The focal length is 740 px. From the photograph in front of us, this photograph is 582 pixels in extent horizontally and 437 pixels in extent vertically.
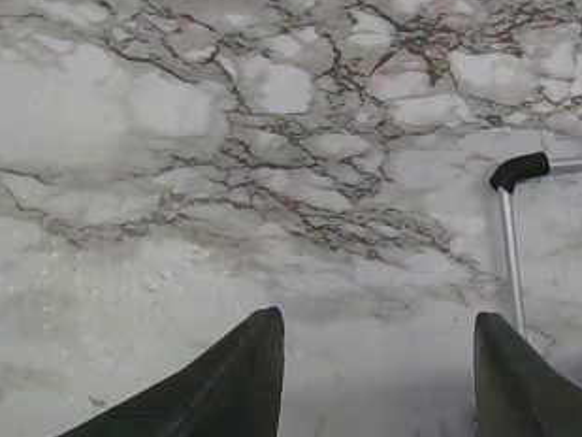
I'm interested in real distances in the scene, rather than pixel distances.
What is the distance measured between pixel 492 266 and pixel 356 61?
10.3 centimetres

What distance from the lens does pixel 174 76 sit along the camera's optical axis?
301 millimetres

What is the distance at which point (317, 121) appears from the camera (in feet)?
0.996

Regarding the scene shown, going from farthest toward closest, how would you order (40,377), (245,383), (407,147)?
1. (407,147)
2. (40,377)
3. (245,383)

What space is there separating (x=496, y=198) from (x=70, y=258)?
0.170 meters

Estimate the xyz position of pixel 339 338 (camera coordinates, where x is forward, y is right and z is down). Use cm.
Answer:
(29.3, 2.0, 4.7)

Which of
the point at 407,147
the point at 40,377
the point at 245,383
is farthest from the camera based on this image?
the point at 407,147

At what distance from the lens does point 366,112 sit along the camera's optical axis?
0.305 meters

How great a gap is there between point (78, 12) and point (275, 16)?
76 millimetres

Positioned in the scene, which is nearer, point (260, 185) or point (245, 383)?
point (245, 383)

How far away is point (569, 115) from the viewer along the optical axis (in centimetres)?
31.3

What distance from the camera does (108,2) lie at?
30.3cm

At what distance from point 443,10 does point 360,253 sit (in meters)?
0.112

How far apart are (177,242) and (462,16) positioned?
15.3 cm

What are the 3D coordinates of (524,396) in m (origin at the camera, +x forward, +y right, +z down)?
(0.093, 0.031, 0.023)

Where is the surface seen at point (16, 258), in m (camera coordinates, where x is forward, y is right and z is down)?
(0.288, -0.099, 0.015)

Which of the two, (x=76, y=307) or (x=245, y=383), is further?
(x=76, y=307)

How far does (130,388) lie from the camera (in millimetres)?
285

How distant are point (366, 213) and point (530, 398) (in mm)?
209

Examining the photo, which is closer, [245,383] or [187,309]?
[245,383]

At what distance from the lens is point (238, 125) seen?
30.1 centimetres

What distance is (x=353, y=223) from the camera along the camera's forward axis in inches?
11.77

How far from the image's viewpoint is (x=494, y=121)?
30.9 cm
